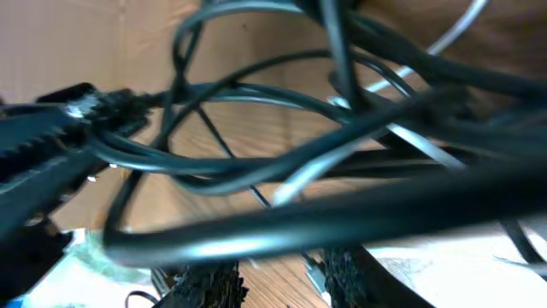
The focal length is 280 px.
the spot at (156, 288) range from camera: 48 centimeters
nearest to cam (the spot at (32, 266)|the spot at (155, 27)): The spot at (32, 266)
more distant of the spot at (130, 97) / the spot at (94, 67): The spot at (94, 67)
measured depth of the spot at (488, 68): 12 centimeters
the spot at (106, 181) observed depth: 77 centimeters
